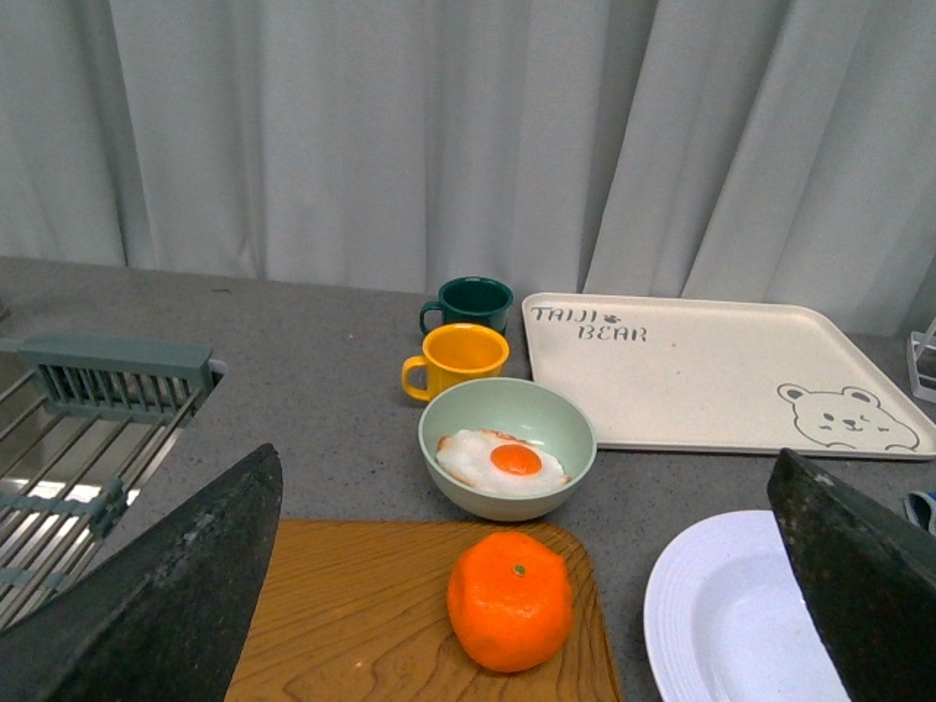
narrower than 4 cm, the orange at x=508, y=595?
No
depth check: the orange at x=508, y=595 vs the plate at x=696, y=376, which is farther
Tell me briefly.
The plate, I'd say.
